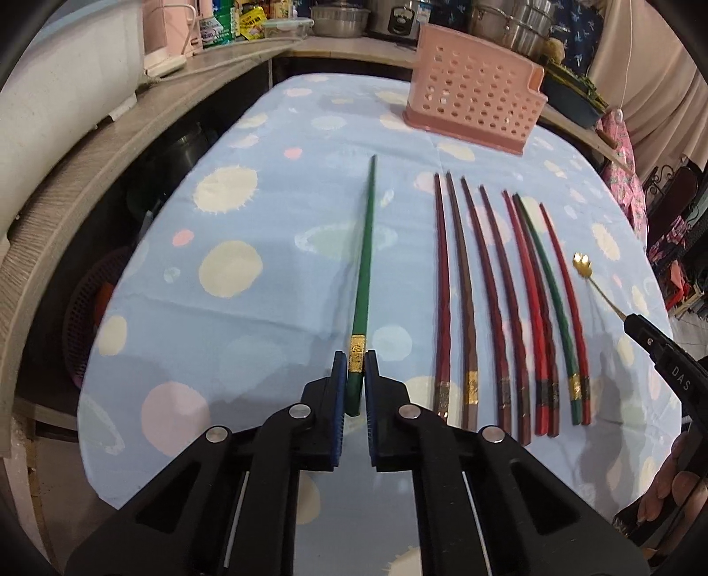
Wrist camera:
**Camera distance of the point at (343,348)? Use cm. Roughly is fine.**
approximately 16 centimetres

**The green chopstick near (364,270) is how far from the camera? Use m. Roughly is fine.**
approximately 0.17 metres

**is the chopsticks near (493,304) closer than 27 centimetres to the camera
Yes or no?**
yes

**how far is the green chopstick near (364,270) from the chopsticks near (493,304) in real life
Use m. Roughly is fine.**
approximately 0.10 metres

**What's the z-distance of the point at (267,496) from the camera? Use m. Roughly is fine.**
approximately 0.04 metres

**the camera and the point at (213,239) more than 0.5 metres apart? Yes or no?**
no

